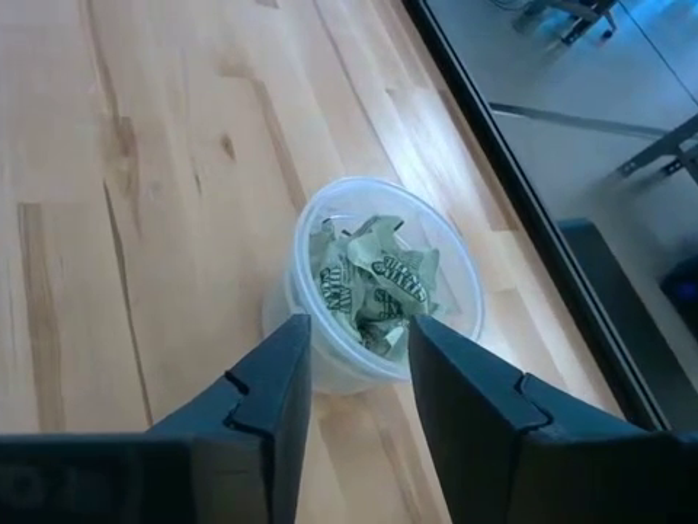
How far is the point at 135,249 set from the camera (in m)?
0.256

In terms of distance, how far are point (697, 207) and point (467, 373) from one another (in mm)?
3687

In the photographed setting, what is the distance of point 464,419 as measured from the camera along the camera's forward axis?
0.077m

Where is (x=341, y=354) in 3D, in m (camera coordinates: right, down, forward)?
(-0.004, 0.039, 0.199)

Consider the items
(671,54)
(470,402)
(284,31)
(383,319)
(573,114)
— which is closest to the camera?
(470,402)

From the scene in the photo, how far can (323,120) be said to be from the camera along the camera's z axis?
15.23 inches

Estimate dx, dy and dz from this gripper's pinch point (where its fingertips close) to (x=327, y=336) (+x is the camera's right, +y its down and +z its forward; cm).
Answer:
(-1.4, 1.3, 8.4)

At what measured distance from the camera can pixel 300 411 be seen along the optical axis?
0.283 feet

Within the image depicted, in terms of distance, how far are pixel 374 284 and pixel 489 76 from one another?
2.717m

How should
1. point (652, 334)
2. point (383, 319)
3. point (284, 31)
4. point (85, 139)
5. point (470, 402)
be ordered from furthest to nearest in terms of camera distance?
point (652, 334) > point (284, 31) > point (85, 139) > point (383, 319) > point (470, 402)

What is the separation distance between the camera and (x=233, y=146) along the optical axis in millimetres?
327

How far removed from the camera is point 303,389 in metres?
0.086

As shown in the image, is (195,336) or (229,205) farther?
(229,205)

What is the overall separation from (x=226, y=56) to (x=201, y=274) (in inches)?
7.70

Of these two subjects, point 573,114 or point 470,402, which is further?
point 573,114

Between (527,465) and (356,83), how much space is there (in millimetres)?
421

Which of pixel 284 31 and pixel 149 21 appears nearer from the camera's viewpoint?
pixel 149 21

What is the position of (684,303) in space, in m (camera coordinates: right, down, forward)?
(1.591, 0.197, 2.312)

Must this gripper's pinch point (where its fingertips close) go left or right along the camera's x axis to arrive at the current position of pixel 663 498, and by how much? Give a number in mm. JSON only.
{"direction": "right", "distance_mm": 21}

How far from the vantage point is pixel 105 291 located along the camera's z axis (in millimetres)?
237

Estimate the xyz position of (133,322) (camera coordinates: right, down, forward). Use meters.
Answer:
(-0.111, 0.031, 0.237)

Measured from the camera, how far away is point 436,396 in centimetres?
8.8

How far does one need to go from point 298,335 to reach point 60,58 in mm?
298

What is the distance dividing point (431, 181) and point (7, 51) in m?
0.319

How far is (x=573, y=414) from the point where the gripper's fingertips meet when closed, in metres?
0.052

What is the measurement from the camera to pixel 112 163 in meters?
0.273

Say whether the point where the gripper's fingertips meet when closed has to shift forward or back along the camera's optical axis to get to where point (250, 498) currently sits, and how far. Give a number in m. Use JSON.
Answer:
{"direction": "back", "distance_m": 0.057}
